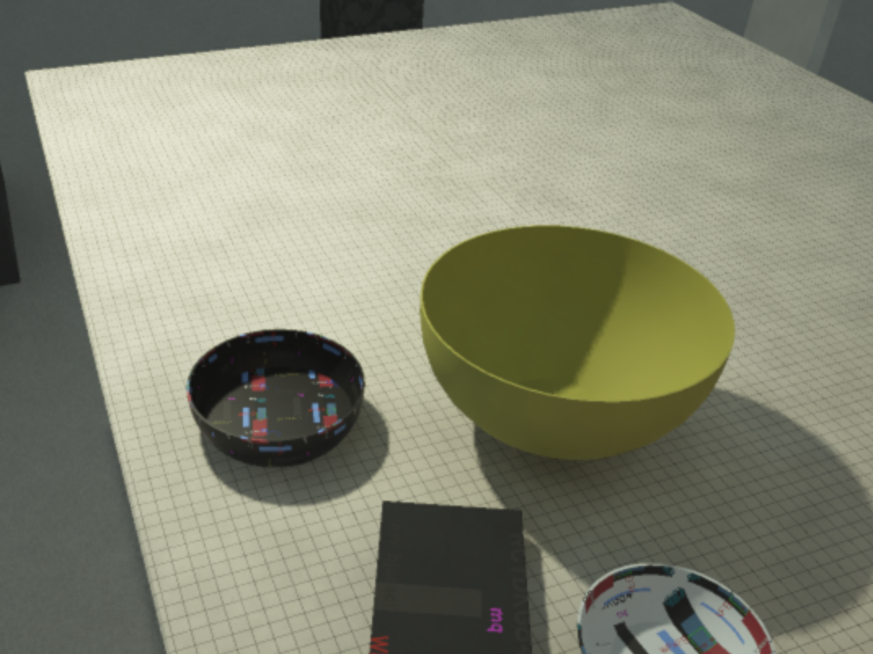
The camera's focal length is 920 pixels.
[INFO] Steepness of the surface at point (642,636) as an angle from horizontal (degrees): 0 deg
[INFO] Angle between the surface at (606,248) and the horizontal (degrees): 86 deg
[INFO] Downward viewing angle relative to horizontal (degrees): 35 deg
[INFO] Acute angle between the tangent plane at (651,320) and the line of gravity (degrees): 28 deg
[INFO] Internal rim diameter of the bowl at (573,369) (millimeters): 213 millimeters
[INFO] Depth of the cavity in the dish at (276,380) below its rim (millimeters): 31 millimeters
